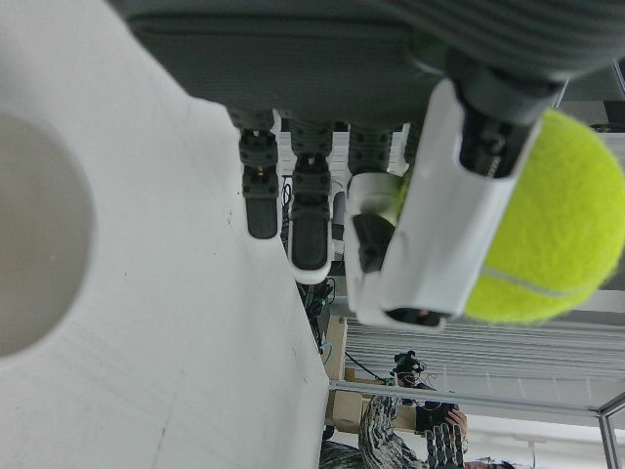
> Estimate depth: the surface at (47, 43). Give it in centimeters. Return JSON.
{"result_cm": 28.9}
> Looking at this photo, what's the depth of the surface at (342, 421) in centimeters? Return JSON.
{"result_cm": 167.6}
> please estimate depth for the ball at (556, 225)
Give it in centimeters. Return JSON.
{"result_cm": 11.9}
> I'd like the distance from the camera to the surface at (281, 53). Give it in centimeters. Return JSON.
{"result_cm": 8.5}
> What depth would a depth sensor at the camera report for the surface at (351, 406) in centimeters? Return JSON.
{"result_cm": 169.0}
> distance the ball at (556, 225) and the surface at (342, 421)
Give it in centimeters. Return JSON.
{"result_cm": 171.0}
